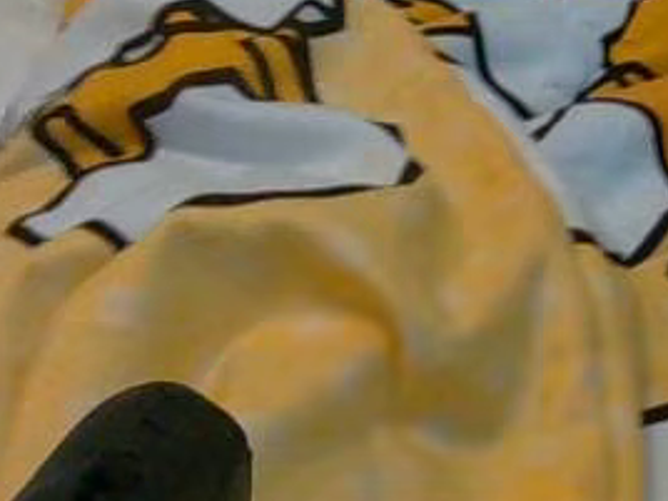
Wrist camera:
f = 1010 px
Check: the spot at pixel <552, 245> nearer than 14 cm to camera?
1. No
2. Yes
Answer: 1
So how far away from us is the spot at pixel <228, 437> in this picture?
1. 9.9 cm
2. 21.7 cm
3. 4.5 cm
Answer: 1
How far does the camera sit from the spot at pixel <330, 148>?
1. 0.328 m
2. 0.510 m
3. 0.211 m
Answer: 1
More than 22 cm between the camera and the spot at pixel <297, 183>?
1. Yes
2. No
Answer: 1
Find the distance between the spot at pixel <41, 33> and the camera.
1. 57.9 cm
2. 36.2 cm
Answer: 1
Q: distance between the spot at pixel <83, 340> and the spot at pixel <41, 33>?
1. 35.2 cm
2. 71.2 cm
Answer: 1
